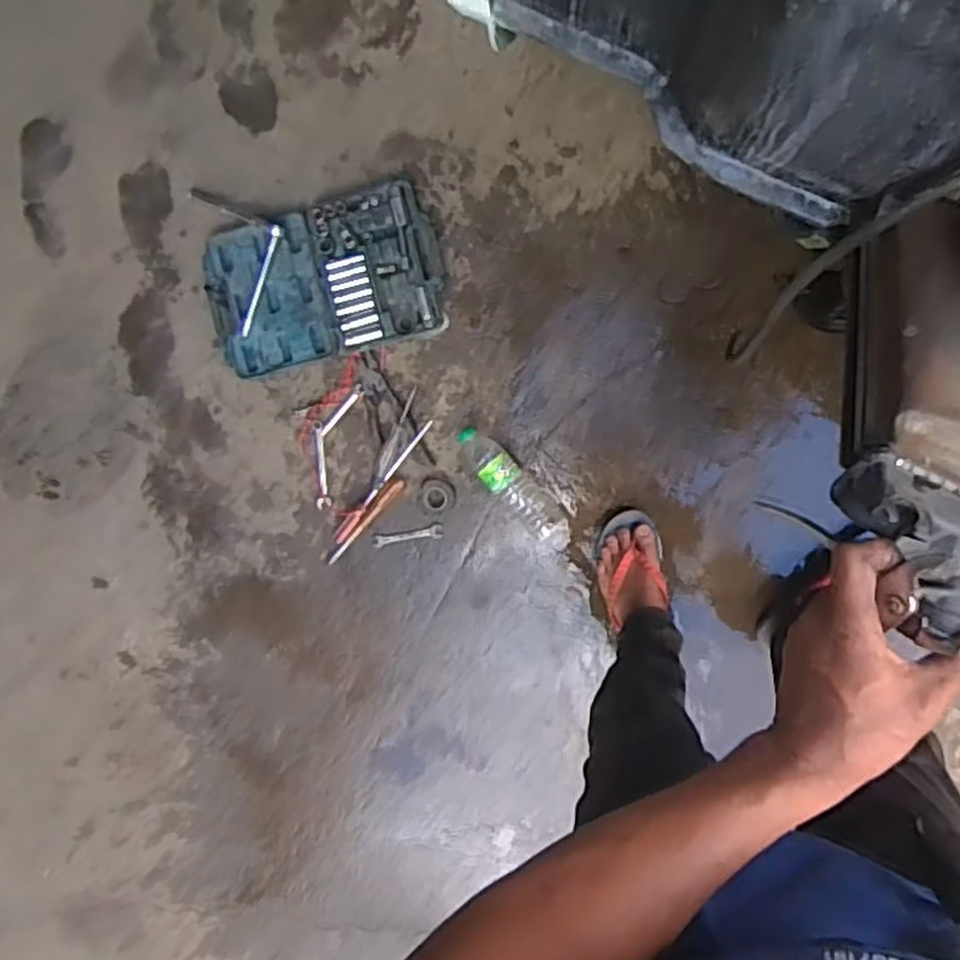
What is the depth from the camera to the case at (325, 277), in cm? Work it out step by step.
Edge pixels: (208, 304), (441, 245)
Physical span across the view ≈ 39.7 cm
Span in the image = √((441 - 208)² + (304 - 245)²) = 240 px
Focal length ≈ 780 px
Depth = focal length · physical span / span in the image = 780 · 39.7 / 240 = 129.0 cm
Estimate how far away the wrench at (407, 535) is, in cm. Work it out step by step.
Edge pixels: (372, 542), (443, 529)
Physical span across the view ≈ 12.5 cm
Span in the image = √((443 - 372)² + (542 - 529)²) = 72 px
Depth = focal length · physical span / span in the image = 780 · 12.5 / 72 = 135.4 cm
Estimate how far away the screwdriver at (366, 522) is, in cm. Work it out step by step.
Edge pixels: (403, 480), (326, 559)
Physical span across the view ≈ 19.1 cm
Span in the image = √((403 - 326)² + (559 - 480)²) = 110 px
Depth = focal length · physical span / span in the image = 780 · 19.1 / 110 = 135.4 cm
